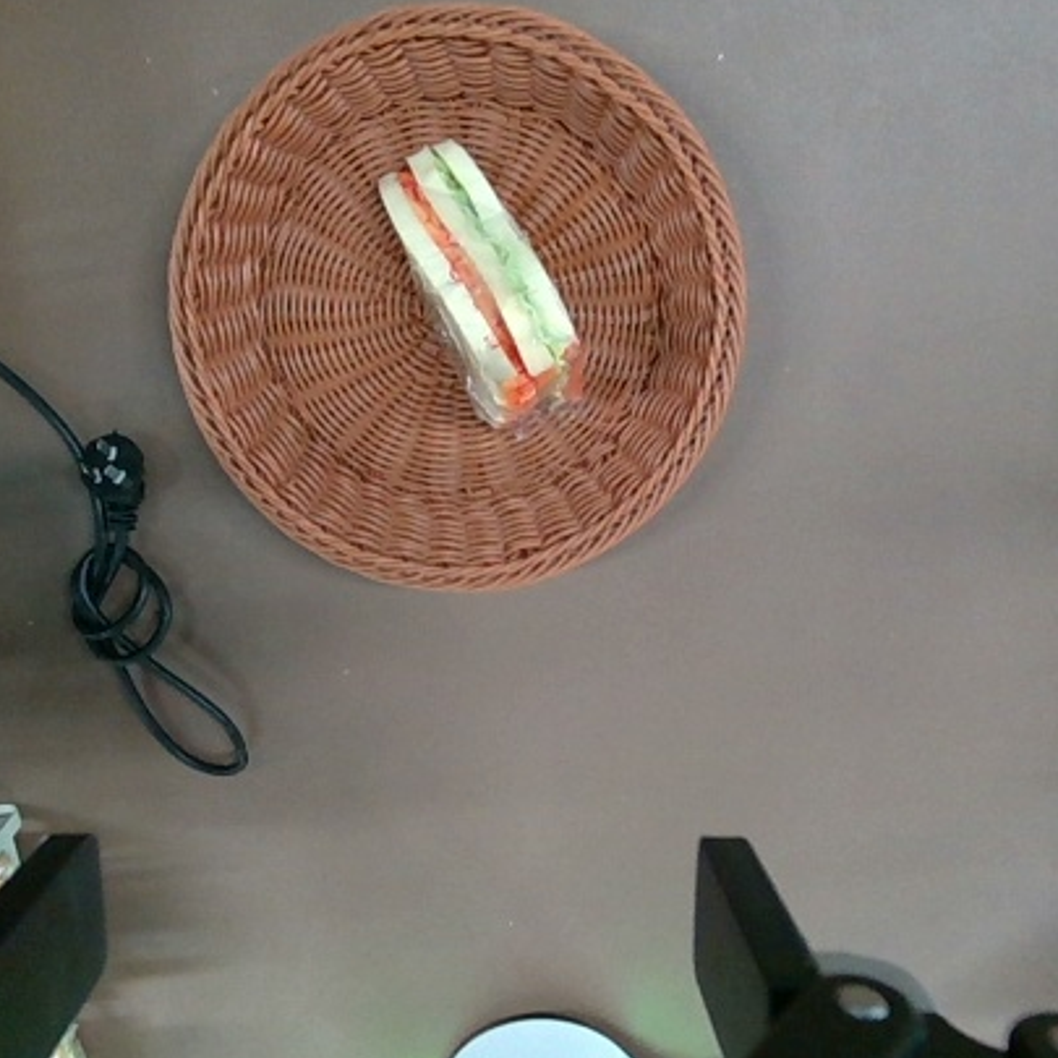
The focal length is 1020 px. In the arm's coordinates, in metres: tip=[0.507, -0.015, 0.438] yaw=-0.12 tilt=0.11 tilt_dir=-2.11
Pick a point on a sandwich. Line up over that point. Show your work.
Sandwich: at (502, 312)
Spot straight below the gripper: (489, 426)
Offset right in the picture: about 0.009 m
Offset up in the picture: about 0.067 m
Picture right, in the arm's axes = (cos(yaw), sin(yaw)) = (cos(-0.12), sin(-0.12)) = (0.993, -0.120)
Picture up, in the arm's axes = (-sin(yaw), cos(yaw)) = (0.120, 0.993)
Move = offset right * picture right + offset up * picture up = 0.009 * (0.993, -0.120) + 0.067 * (0.120, 0.993) = (0.017, 0.065) m
Target = tip + move = (0.507, -0.015) + (0.017, 0.065) = (0.524, 0.050) m
Length of the move = sqrt(0.017^2 + 0.065^2) = 0.067 m
Already lined up (within 0.02 m)? 0.067 >= 0.02, so no
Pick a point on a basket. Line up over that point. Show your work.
Basket: at (322, 382)
Spot straight below the gripper: (489, 426)
Offset right in the picture: about -0.094 m
Offset up in the picture: about 0.024 m
Picture right, in the arm's axes = (cos(yaw), sin(yaw)) = (cos(-0.12), sin(-0.12)) = (0.993, -0.120)
Picture up, in the arm's axes = (-sin(yaw), cos(yaw)) = (0.120, 0.993)
Move = offset right * picture right + offset up * picture up = -0.094 * (0.993, -0.120) + 0.024 * (0.120, 0.993) = (-0.090, 0.035) m
Target = tip + move = (0.507, -0.015) + (-0.090, 0.035) = (0.417, 0.020) m
Length of the move = sqrt((-0.090)^2 + 0.035^2) = 0.097 m
Already lined up (within 0.02 m)? 0.097 >= 0.02, so no
